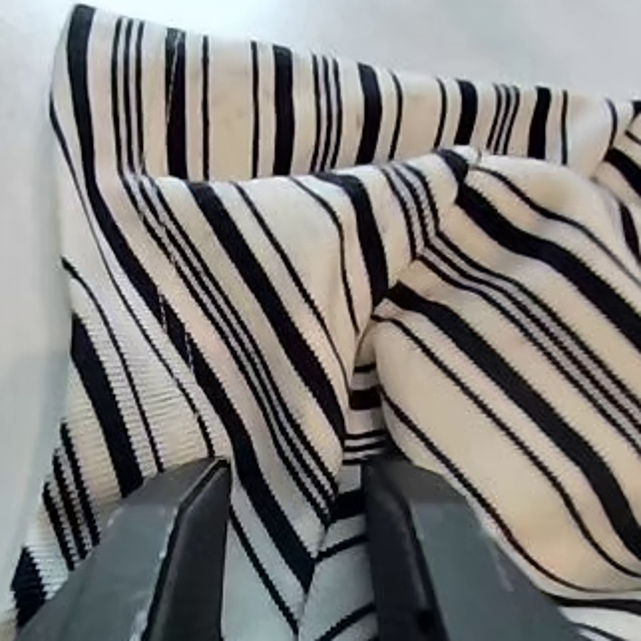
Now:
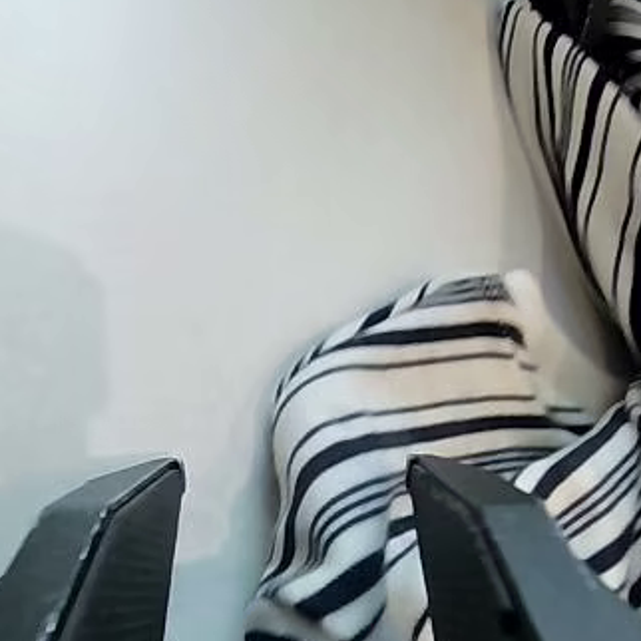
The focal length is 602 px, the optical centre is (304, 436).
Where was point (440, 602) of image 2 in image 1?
on the gripper
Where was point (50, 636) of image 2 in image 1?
on the gripper
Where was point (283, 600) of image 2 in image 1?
moved
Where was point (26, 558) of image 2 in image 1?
on the gripper
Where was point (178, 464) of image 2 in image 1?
on the gripper
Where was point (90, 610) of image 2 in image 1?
on the gripper
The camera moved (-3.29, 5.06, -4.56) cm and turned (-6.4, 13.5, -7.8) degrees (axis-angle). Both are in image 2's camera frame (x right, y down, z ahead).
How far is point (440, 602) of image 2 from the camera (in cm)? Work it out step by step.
Match in image 1: it moves with the camera, so can't triangulate
Depth by eye ≈ 8.2 cm
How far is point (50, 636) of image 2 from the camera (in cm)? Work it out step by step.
Match in image 1: it moves with the camera, so can't triangulate
Depth by eye ≈ 6.0 cm
